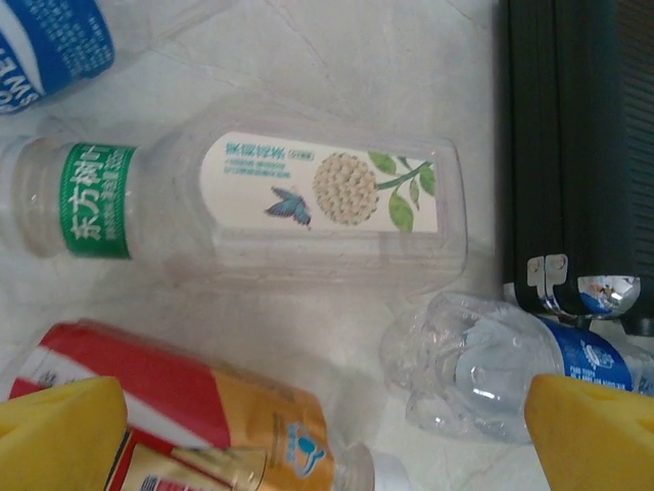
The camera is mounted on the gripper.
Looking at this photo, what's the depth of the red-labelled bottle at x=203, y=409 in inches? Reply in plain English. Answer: It's 4.4 inches away.
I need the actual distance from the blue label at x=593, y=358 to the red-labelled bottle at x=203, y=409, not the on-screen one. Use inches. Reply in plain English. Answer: I'd say 5.9 inches.
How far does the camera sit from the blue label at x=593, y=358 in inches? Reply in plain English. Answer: Approximately 6.3 inches.
